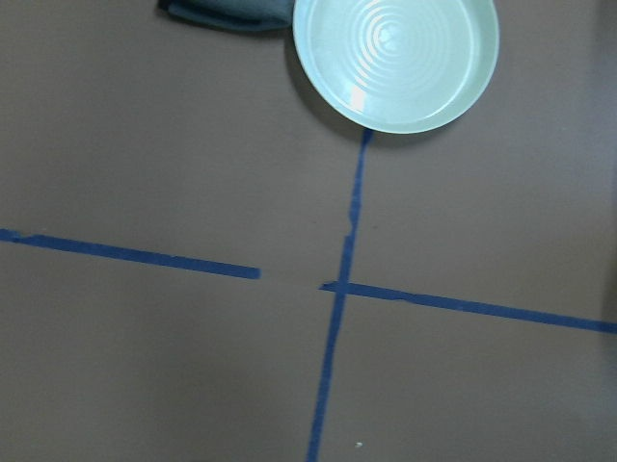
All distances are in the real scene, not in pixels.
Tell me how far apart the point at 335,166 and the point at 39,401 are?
307 millimetres

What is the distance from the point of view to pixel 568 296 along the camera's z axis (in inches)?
16.56

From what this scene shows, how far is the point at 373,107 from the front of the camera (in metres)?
0.398

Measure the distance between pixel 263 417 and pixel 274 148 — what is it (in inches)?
9.02

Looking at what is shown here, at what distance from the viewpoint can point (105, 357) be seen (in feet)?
1.179

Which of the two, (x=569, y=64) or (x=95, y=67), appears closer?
(x=95, y=67)

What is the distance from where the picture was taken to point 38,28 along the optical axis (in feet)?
1.194

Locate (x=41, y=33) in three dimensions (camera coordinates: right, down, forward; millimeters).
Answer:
(-220, -162, 364)

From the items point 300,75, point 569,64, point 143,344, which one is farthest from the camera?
point 569,64

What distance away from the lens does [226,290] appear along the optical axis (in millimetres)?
376

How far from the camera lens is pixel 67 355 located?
13.99 inches

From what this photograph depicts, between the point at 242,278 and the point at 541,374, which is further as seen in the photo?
the point at 541,374

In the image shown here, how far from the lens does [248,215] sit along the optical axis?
15.04 inches

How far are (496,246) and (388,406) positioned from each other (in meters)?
0.175

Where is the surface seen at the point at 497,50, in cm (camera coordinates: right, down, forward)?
(17.9, -17.1, 42.4)

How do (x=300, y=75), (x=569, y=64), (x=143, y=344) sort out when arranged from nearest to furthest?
(x=143, y=344), (x=300, y=75), (x=569, y=64)

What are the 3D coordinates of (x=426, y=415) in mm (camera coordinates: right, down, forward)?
(103, 165, 395)

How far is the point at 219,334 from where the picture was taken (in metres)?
0.373

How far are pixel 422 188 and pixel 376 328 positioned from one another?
0.437 feet

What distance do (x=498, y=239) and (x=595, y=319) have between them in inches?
4.87

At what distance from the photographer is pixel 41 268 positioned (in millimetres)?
356

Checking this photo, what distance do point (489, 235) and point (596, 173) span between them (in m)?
0.129

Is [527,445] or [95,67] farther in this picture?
[527,445]
